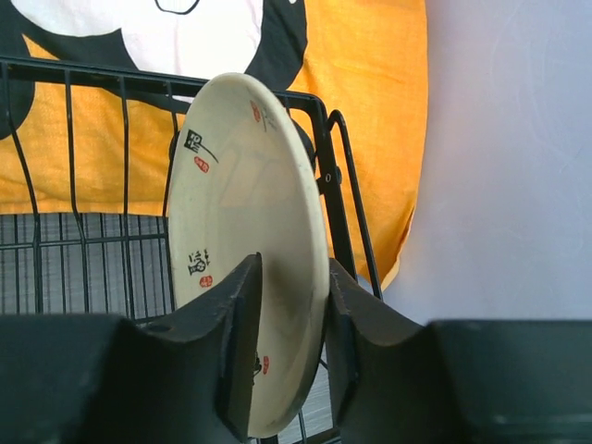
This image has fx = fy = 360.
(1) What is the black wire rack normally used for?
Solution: It is normally used to hold dishes while they dry.
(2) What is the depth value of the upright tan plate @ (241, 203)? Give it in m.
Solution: Close to 0.177m.
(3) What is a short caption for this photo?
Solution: Gripper at a cream plate in a dish rack
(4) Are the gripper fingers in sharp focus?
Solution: No, they look blurry.
